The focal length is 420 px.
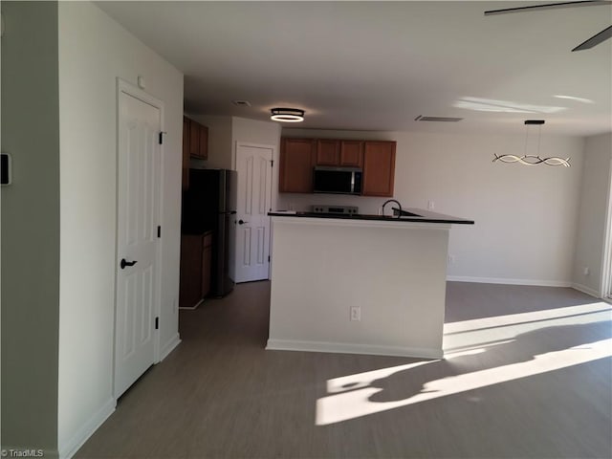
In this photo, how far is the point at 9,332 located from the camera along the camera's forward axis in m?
2.02

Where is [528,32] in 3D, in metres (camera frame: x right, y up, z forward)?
(1.21, 1.07, 2.31)

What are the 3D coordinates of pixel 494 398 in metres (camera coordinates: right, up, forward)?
(1.31, -1.17, 2.95)

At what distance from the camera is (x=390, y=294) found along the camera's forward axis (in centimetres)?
366

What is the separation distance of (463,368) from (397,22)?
266 centimetres

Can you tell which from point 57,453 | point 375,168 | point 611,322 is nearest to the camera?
point 57,453

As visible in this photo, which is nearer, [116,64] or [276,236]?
[116,64]

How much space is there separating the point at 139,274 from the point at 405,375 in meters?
2.12

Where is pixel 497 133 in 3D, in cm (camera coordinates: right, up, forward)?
(286, 143, 632)

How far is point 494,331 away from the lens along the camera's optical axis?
442 centimetres

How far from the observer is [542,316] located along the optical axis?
16.5 ft

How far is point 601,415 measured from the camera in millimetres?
2787

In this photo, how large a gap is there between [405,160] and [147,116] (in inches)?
182

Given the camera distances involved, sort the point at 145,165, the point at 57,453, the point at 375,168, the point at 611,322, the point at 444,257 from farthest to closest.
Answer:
the point at 375,168 > the point at 611,322 > the point at 444,257 > the point at 145,165 > the point at 57,453

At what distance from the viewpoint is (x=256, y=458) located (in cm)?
218

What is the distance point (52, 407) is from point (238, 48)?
232 cm

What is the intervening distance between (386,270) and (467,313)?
1977 millimetres

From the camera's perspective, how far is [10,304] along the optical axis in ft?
6.59

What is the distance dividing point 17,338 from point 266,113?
13.0 ft

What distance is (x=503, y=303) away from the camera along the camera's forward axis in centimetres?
554

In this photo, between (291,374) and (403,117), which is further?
(403,117)

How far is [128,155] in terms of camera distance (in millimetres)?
2633

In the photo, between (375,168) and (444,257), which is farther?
(375,168)
